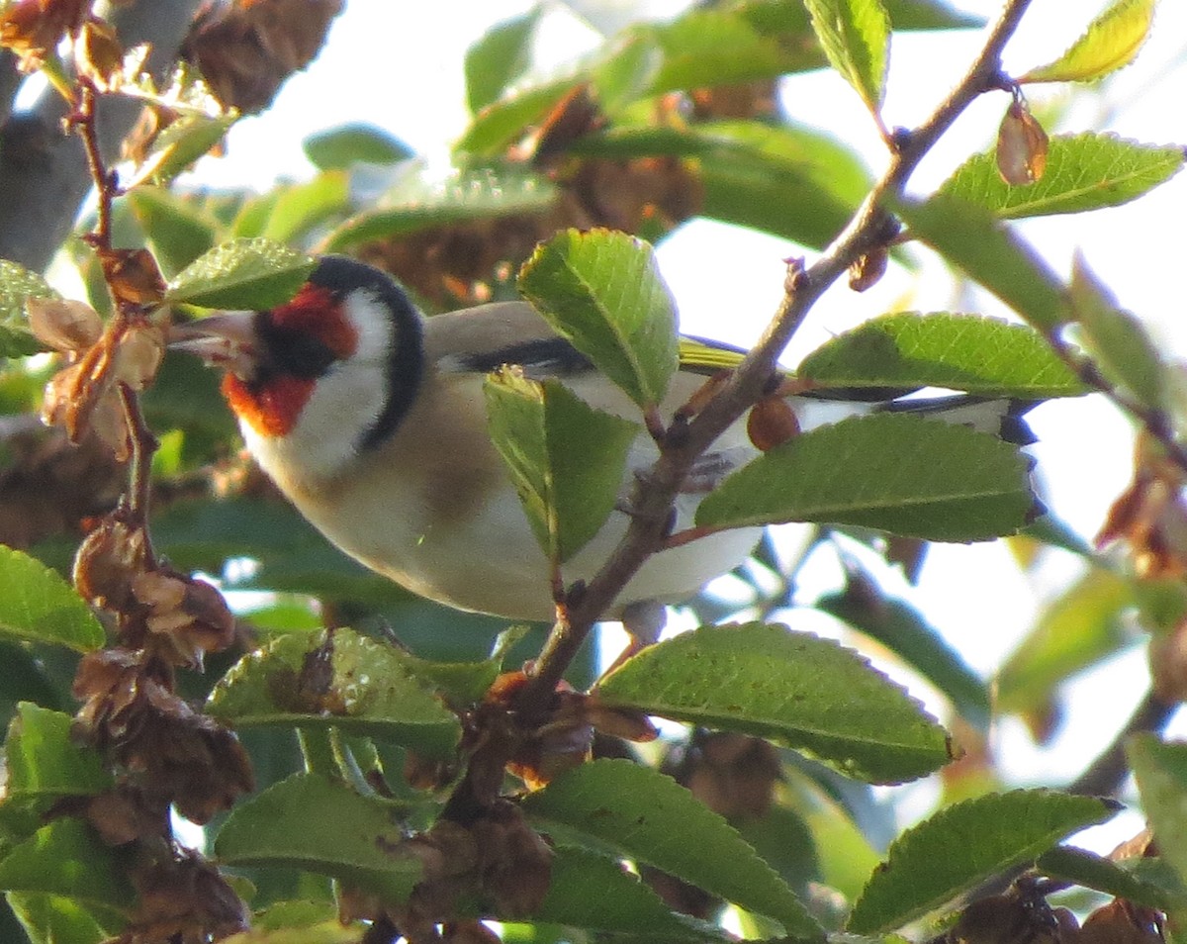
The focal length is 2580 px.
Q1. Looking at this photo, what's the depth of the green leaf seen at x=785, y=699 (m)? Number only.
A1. 0.299

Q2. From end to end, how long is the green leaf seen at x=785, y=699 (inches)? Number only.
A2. 1.5

